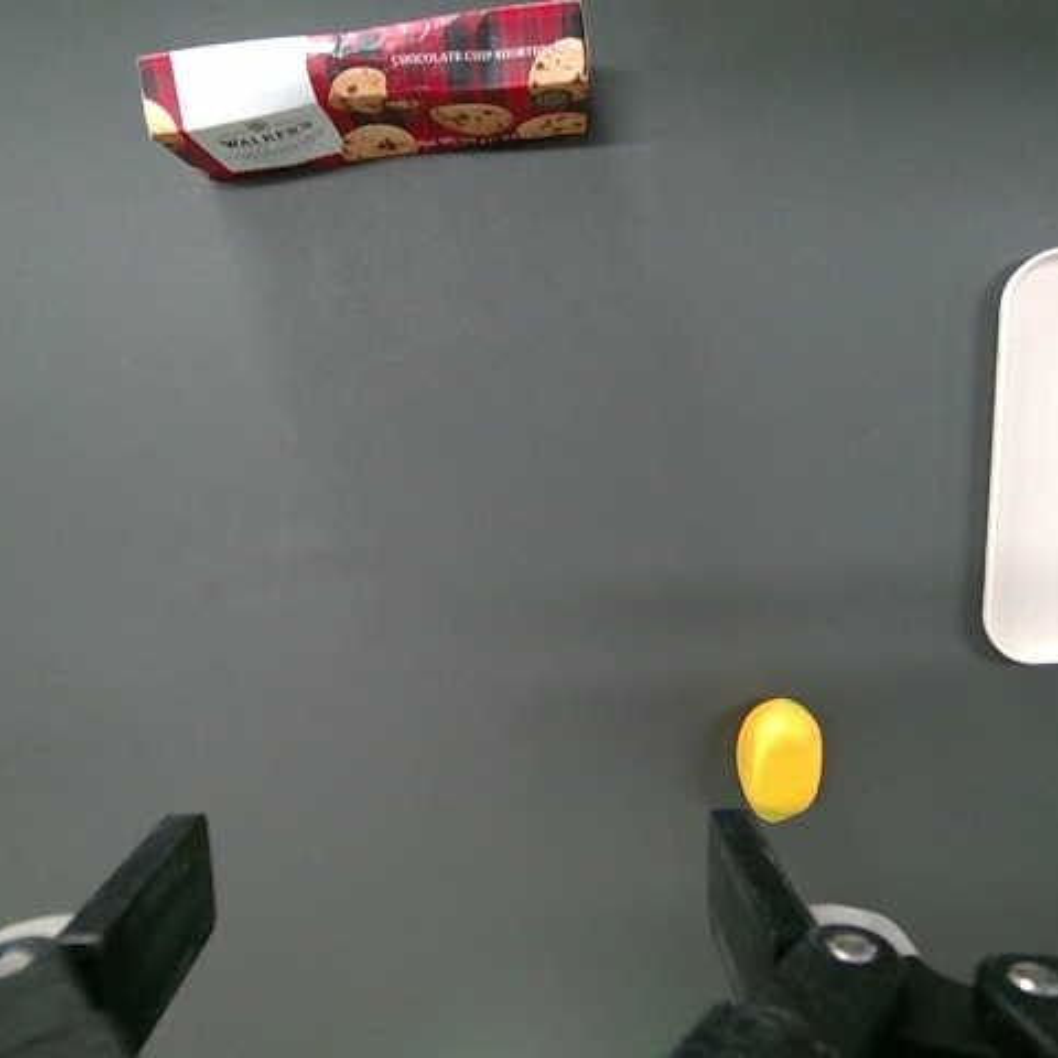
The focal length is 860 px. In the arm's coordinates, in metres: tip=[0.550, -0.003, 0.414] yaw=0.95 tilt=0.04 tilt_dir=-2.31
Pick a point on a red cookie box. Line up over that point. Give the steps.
Red cookie box: pixel (366, 95)
Where the gripper would land: (517, 520)
Error right in the picture ~ -0.075 m
Error up in the picture ~ 0.237 m
Picture right, in the arm's axes = (cos(yaw), sin(yaw)) = (cos(0.95), sin(0.95)) = (0.582, 0.813)
Picture up, in the arm's axes = (-sin(yaw), cos(yaw)) = (-0.813, 0.582)
Move = error right * picture right + error up * picture up = -0.075 * (0.582, 0.813) + 0.237 * (-0.813, 0.582) = (-0.236, 0.077) m
Goal = tip + move = (0.550, -0.003) + (-0.236, 0.077) = (0.314, 0.074) m
Distance to move = sqrt((-0.236)**2 + 0.077**2) = 0.248 m
Lined up before the move (within 0.02 m)? 0.248 >= 0.02, so no
